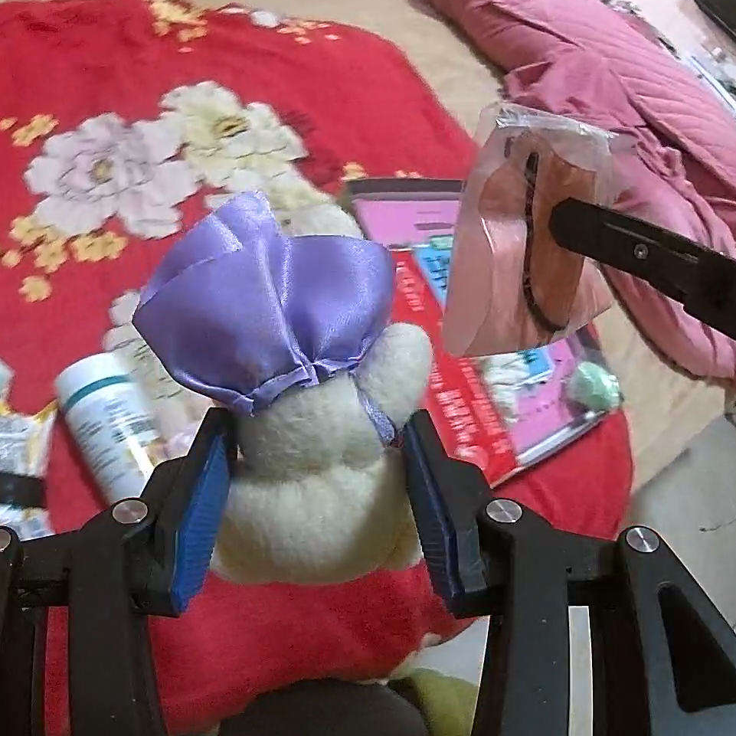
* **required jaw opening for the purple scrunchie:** 2 inches.
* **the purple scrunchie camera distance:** 4 inches.
